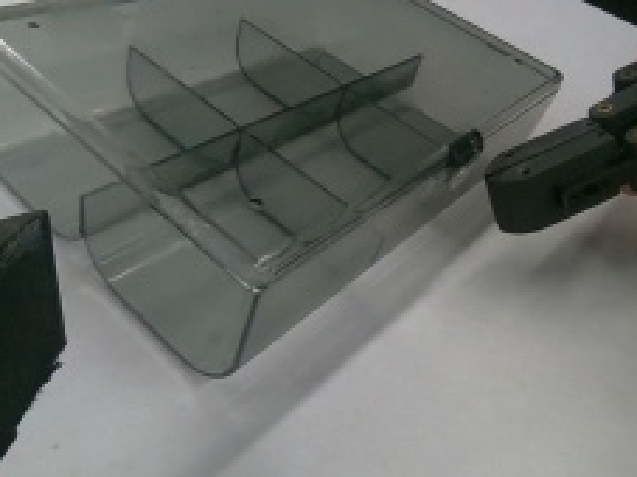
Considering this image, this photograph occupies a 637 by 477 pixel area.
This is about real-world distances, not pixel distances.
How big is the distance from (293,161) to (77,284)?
9.7 centimetres

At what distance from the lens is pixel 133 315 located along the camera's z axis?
0.170m

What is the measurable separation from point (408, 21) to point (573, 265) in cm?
13.0

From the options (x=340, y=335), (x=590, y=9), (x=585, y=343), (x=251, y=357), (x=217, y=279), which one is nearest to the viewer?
(x=217, y=279)

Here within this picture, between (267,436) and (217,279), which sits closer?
(217,279)

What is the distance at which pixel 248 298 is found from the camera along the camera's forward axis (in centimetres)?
13.0

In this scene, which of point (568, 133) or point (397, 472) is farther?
point (568, 133)

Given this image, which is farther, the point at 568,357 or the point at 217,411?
the point at 568,357

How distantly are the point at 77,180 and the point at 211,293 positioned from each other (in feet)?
0.173

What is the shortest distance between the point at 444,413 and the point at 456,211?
3.71 inches

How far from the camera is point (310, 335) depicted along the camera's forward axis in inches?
7.17

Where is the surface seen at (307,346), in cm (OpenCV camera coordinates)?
(-0.3, 3.1, 17.9)

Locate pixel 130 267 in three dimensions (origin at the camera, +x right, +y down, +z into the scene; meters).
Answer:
(-0.050, 0.008, 0.159)

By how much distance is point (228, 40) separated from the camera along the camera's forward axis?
0.864ft

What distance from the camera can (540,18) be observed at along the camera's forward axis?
43.8cm

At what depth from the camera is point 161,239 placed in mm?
143

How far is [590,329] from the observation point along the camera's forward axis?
0.217 meters

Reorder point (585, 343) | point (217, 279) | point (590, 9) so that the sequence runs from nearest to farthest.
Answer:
point (217, 279) < point (585, 343) < point (590, 9)

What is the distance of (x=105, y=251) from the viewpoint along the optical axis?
16.5 centimetres

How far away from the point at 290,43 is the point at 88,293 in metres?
0.177

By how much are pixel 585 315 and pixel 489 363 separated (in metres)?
0.052

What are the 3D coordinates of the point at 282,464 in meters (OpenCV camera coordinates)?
(-0.009, 0.056, 0.151)

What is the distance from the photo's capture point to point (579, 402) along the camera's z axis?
191mm
